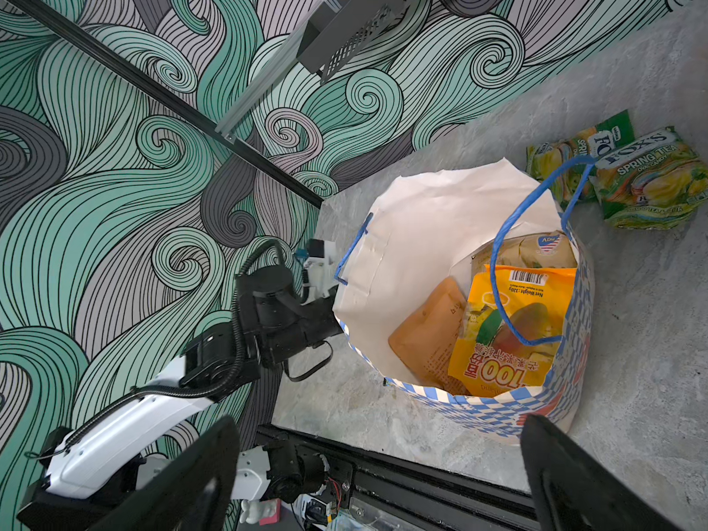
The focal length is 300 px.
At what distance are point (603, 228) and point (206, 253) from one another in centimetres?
92.7

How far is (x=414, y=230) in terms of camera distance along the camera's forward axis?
18.23 inches

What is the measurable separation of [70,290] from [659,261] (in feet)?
3.492

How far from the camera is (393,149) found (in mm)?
890

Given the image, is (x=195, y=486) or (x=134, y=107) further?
(x=134, y=107)

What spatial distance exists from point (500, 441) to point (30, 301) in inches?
35.55

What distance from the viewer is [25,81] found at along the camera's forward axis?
0.698m

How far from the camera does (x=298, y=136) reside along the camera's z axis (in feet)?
3.037

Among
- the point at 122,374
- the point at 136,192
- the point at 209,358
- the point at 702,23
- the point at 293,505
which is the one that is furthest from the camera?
the point at 136,192

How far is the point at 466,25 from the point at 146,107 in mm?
824

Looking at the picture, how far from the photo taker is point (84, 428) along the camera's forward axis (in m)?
0.396

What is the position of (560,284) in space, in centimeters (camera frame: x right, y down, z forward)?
(25.7, 2.2, 34.8)

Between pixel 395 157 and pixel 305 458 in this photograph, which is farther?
pixel 395 157

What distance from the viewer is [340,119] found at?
2.759 ft

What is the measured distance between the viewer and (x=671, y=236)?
365 mm

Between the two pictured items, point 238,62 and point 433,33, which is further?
point 238,62

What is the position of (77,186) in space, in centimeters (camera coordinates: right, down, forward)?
(-61.7, -16.9, 72.7)

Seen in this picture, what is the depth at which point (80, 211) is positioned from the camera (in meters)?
0.725

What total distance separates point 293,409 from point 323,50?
778 mm

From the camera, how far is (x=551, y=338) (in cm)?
31.6

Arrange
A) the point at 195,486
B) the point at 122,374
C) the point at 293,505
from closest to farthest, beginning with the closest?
1. the point at 195,486
2. the point at 293,505
3. the point at 122,374

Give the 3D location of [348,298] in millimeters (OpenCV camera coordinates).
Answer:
(-5, 43, 421)

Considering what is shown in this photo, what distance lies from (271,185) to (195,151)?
0.783ft
